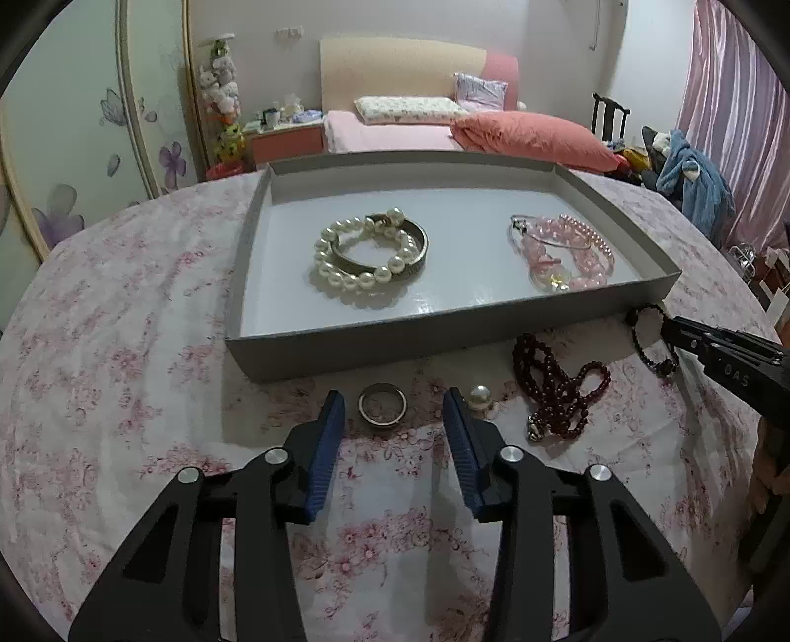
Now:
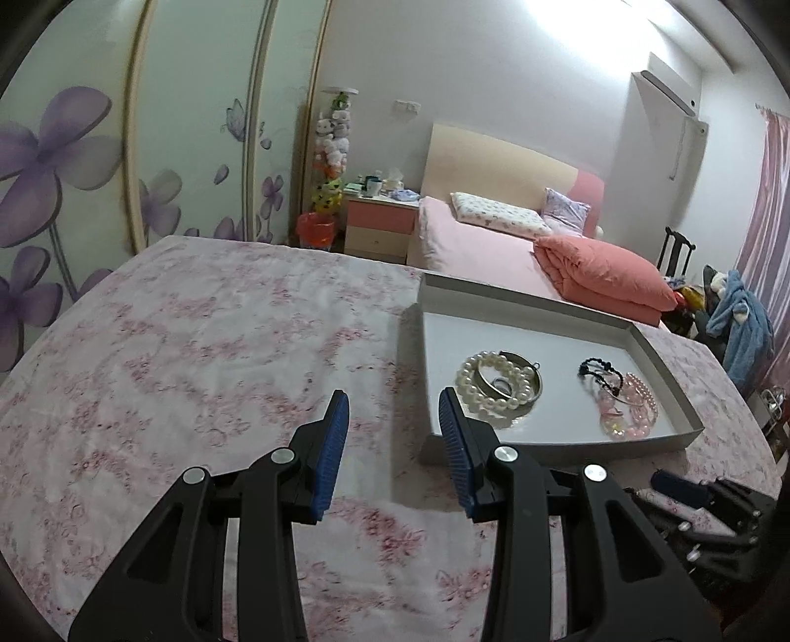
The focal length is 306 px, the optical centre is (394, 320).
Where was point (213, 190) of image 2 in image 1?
[109, 183]
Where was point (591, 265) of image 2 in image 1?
[514, 134]
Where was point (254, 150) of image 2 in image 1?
[140, 128]
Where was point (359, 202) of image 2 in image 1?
[261, 137]
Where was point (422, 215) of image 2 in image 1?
[328, 129]
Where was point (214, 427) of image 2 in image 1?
[78, 407]
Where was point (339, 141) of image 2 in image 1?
[226, 87]
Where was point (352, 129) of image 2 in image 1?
[237, 71]
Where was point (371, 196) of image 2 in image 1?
[271, 128]
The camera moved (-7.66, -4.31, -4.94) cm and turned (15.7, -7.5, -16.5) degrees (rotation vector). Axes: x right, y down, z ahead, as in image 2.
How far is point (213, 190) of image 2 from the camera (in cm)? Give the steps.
Same point in image 1: (109, 183)
Lens distortion: too large to triangulate
Estimated depth ≈ 100.8 cm
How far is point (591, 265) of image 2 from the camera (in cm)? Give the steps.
Same point in image 1: (514, 134)
Lens distortion: too large to triangulate
Estimated depth ≈ 106.3 cm
